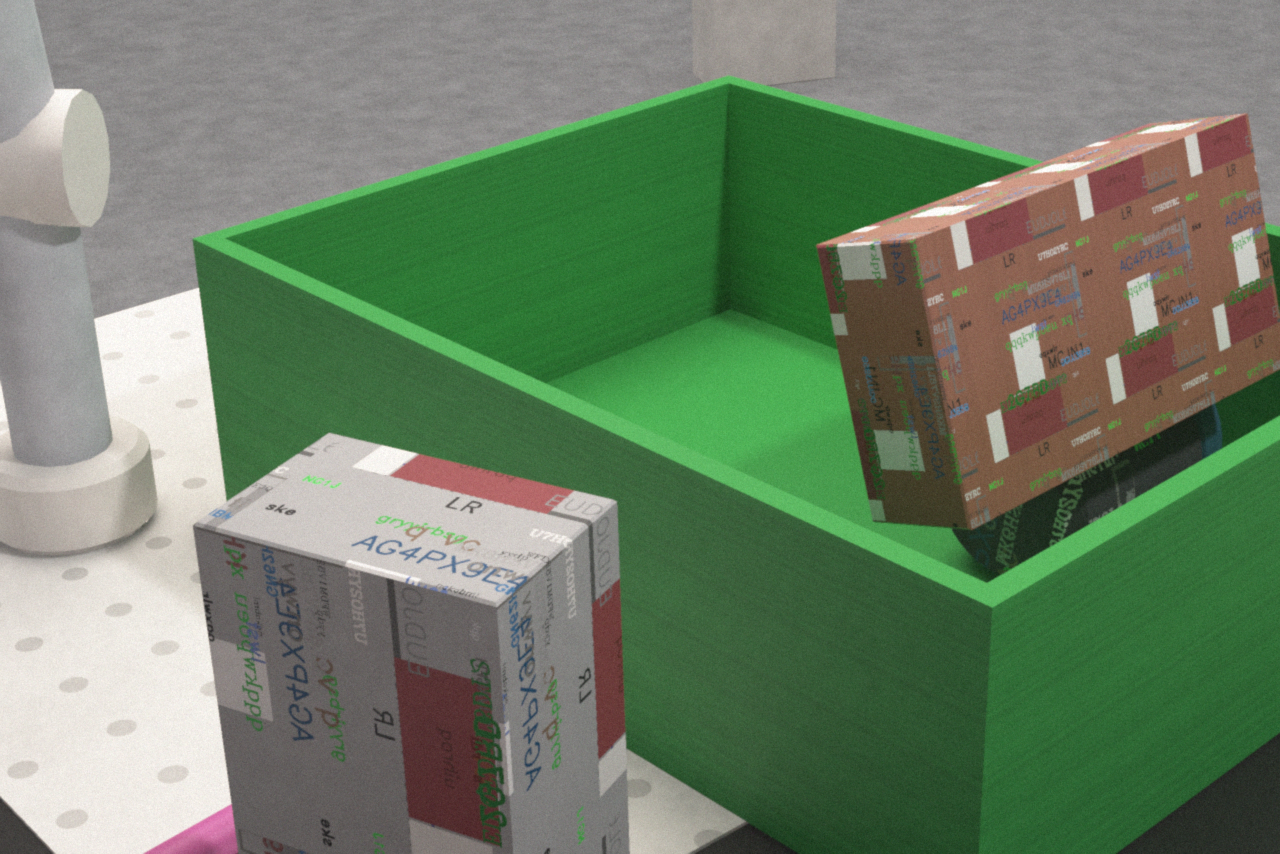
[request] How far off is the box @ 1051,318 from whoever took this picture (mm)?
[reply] about 689 millimeters
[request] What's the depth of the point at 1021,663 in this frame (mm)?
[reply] about 575 millimeters
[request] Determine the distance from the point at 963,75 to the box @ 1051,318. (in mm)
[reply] about 3773 millimeters
